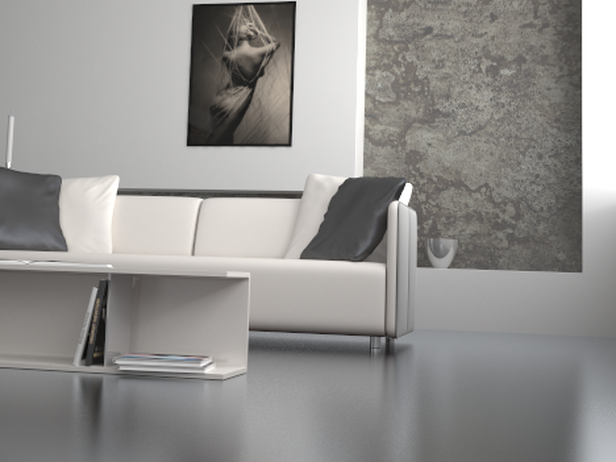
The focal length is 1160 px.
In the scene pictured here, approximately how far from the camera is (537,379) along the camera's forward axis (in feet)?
12.8

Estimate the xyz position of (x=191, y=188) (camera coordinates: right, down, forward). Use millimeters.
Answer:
(-800, -290, 7932)

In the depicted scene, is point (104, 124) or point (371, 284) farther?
point (104, 124)

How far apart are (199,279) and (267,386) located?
22.8 inches

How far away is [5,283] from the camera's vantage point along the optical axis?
388cm

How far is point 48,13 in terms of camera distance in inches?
324

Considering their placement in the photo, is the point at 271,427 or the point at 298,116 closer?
the point at 271,427

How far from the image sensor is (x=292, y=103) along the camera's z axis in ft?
25.6

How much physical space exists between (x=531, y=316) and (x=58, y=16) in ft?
12.8

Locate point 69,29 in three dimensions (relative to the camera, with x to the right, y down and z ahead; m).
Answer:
(-1.72, -1.45, 8.20)

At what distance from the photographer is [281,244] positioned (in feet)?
19.3

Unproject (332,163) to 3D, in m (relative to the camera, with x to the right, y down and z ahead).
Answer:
(0.16, -0.45, 7.72)

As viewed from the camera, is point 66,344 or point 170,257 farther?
point 170,257

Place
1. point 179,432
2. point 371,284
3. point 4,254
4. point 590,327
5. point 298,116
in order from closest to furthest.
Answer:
point 179,432, point 371,284, point 4,254, point 590,327, point 298,116

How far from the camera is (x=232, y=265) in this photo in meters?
5.33

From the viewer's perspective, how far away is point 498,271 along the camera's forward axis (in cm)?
745

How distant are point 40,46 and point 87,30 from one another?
0.38 metres

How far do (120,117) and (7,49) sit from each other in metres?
1.05

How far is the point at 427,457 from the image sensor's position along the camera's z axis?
2.11 metres

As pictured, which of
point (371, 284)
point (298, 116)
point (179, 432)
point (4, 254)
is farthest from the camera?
point (298, 116)

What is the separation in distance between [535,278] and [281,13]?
2434mm

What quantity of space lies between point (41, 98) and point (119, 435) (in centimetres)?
633

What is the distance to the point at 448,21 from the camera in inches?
310
